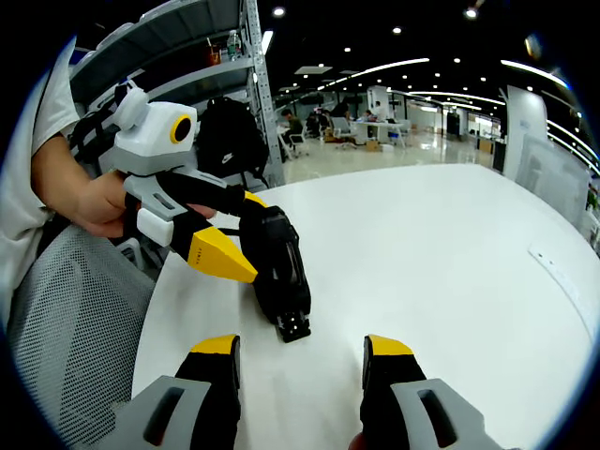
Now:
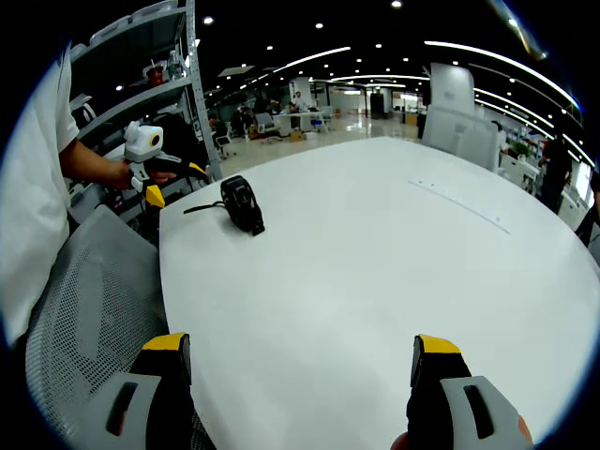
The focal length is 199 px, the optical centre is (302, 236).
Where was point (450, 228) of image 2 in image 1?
out of view
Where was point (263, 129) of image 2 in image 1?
[339, 134]
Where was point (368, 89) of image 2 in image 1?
[445, 108]
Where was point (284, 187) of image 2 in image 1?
[357, 230]
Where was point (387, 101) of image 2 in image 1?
[463, 123]
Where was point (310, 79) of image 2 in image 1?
[388, 89]
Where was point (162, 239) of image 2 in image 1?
[166, 268]
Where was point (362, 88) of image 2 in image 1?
[439, 106]
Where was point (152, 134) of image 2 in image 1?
moved
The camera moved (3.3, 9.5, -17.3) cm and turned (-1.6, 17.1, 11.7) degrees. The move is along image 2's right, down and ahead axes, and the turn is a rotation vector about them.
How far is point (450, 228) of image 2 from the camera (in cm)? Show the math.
Match in image 1: out of view, so can't triangulate
Estimated depth ≈ 26.2 cm
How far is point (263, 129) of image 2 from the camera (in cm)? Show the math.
Match in image 1: (339, 134)
Lens distortion: too large to triangulate
Estimated depth ≈ 465.5 cm
